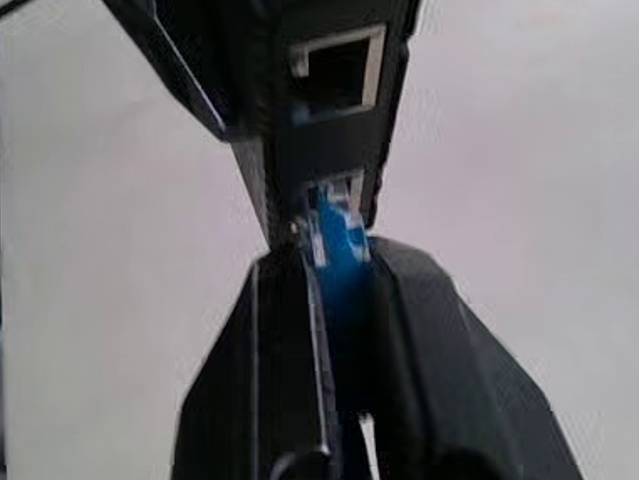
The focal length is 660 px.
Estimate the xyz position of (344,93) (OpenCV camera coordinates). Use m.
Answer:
(0.003, -0.021, 0.093)

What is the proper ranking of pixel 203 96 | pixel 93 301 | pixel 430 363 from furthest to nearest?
pixel 93 301, pixel 203 96, pixel 430 363

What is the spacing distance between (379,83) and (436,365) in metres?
0.043

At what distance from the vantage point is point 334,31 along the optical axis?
82 mm

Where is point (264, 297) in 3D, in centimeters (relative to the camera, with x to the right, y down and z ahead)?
(-0.6, 0.7, 7.6)

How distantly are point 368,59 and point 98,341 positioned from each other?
0.534ft

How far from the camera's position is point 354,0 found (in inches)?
3.12

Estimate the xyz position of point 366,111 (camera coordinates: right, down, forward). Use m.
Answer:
(0.007, -0.018, 0.095)

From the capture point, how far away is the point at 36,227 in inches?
9.61

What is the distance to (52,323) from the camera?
8.78 inches

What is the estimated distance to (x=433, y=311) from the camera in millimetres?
74

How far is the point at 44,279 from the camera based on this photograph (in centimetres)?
23.2

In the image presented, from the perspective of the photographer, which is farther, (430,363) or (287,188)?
(287,188)

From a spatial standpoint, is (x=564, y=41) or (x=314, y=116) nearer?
(x=314, y=116)

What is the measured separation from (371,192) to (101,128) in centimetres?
18.0

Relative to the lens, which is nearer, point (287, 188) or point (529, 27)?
point (287, 188)

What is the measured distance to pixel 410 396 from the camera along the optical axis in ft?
0.210

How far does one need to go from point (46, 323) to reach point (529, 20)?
0.219 metres

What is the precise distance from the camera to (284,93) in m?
0.087

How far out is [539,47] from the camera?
26.3cm

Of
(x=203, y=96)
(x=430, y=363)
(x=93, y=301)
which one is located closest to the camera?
(x=430, y=363)
